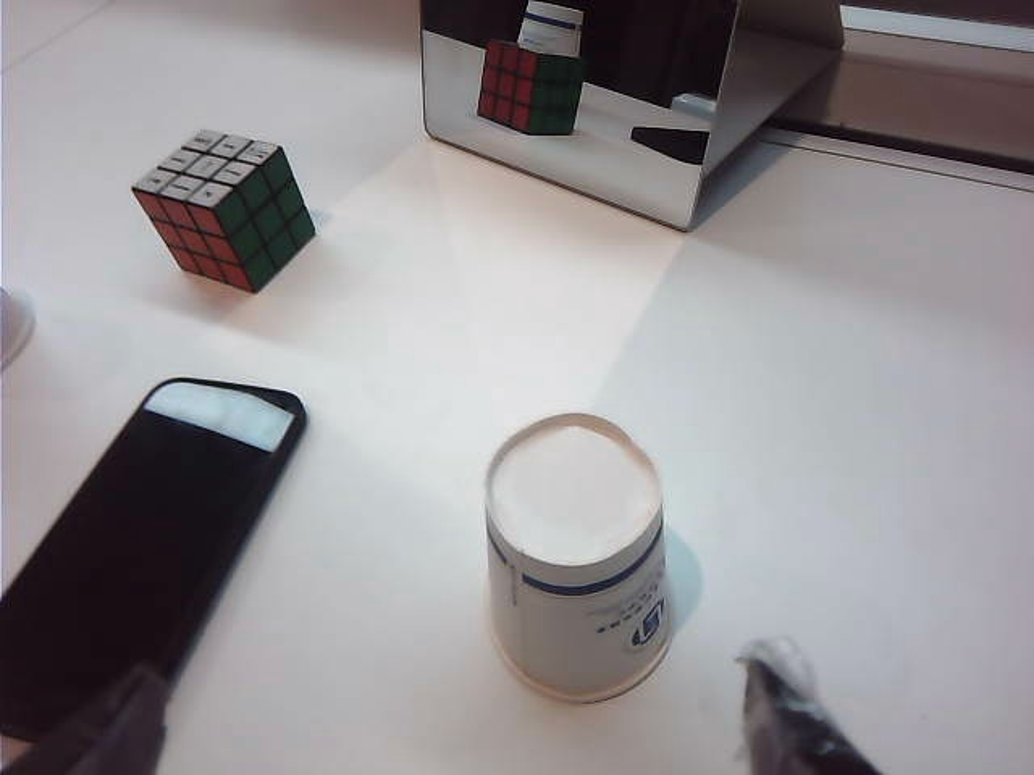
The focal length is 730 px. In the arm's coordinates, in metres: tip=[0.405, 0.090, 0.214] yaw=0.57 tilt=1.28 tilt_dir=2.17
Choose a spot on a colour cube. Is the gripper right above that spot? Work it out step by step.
Colour cube: pixel (226, 205)
Going straight down, the gripper lands: below the picture
Offset right in the picture ≈ -0.158 m
Offset up in the picture ≈ 0.272 m
Picture right, in the arm's axes = (cos(yaw), sin(yaw)) = (cos(0.57), sin(0.57)) = (0.842, 0.540)
Picture up, in the arm's axes = (-sin(yaw), cos(yaw)) = (-0.540, 0.842)
Move = offset right · picture right + offset up · picture up = -0.158 · (0.842, 0.540) + 0.272 · (-0.540, 0.842) = (-0.280, 0.144) m
New position = tip + move = (0.405, 0.090) + (-0.280, 0.144) = (0.125, 0.234) m
Length of the move = √((-0.280)² + 0.144²) = 0.315 m
Lined up (within 0.02 m)? 0.315 ≥ 0.02, so no
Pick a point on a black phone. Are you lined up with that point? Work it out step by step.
Black phone: pixel (136, 541)
Going straight down, the gripper lands: below the picture
Offset right in the picture ≈ -0.167 m
Offset up in the picture ≈ 0.113 m
Picture right, in the arm's axes = (cos(yaw), sin(yaw)) = (cos(0.57), sin(0.57)) = (0.842, 0.540)
Picture up, in the arm's axes = (-sin(yaw), cos(yaw)) = (-0.540, 0.842)
Move = offset right · picture right + offset up · picture up = -0.167 · (0.842, 0.540) + 0.113 · (-0.540, 0.842) = (-0.202, 0.005) m
New position = tip + move = (0.405, 0.090) + (-0.202, 0.005) = (0.203, 0.095) m
Length of the move = √((-0.202)² + 0.005²) = 0.202 m
Lined up (within 0.02 m)? 0.202 ≥ 0.02, so no
